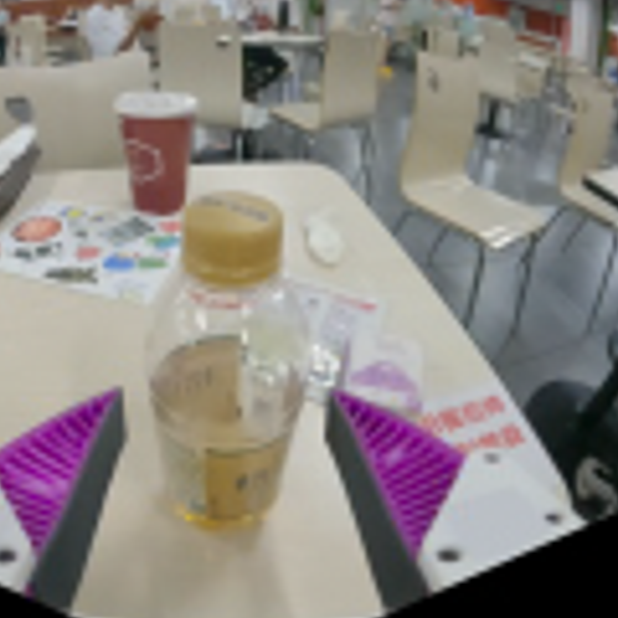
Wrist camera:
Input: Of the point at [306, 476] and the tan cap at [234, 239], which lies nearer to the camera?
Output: The tan cap at [234, 239]
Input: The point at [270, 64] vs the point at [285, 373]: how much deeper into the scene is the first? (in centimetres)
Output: About 231.2 centimeters
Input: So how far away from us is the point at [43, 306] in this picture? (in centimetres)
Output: About 33.1 centimeters
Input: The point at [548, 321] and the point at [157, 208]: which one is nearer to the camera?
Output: The point at [157, 208]
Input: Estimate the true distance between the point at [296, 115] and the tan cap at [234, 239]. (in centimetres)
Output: About 197.3 centimeters
